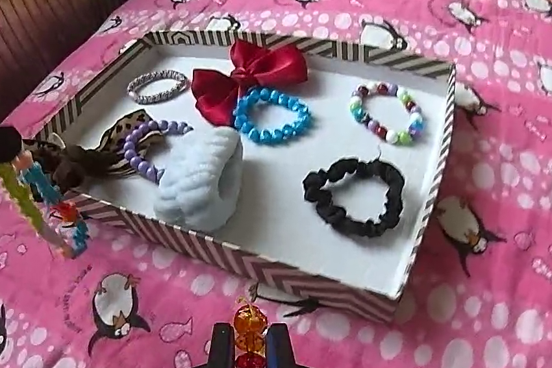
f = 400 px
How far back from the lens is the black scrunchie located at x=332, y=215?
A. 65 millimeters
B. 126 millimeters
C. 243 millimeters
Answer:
C.
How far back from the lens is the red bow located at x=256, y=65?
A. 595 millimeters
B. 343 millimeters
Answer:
B.
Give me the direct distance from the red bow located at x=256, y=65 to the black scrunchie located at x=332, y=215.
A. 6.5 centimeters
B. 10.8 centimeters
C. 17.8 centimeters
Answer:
C.
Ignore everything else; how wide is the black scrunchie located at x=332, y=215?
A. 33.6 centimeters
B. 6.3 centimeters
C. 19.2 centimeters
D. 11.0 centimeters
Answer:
B.
